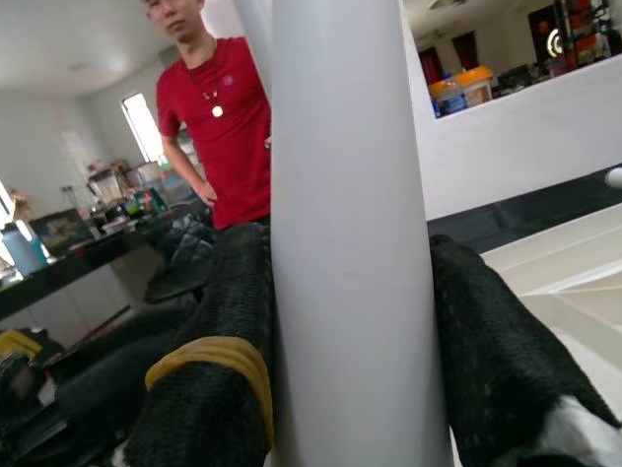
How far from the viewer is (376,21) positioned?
83 millimetres

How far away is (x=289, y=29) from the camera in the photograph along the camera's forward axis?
0.09 meters

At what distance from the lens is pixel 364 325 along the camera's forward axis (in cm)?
6.9

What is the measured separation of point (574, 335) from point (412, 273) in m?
0.31

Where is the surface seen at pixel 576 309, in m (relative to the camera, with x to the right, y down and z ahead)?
(0.212, 0.061, 0.318)

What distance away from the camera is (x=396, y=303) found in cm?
7.1

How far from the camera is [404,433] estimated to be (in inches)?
2.63

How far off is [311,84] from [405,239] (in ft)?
0.12

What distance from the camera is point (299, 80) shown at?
0.267 feet

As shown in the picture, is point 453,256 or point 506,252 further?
point 506,252

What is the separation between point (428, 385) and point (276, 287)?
0.03 meters

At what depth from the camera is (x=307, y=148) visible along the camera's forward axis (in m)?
0.08

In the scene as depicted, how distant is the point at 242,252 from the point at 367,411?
1.42 inches

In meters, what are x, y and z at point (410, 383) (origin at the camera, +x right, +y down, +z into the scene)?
(0.017, 0.026, 0.069)

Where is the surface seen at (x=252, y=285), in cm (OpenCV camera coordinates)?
(-1.0, 0.9, 7.0)

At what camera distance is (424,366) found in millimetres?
71

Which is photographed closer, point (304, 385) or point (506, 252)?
point (304, 385)

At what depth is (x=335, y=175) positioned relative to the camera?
7.5 cm

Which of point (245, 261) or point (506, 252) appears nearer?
point (245, 261)

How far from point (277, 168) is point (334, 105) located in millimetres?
17
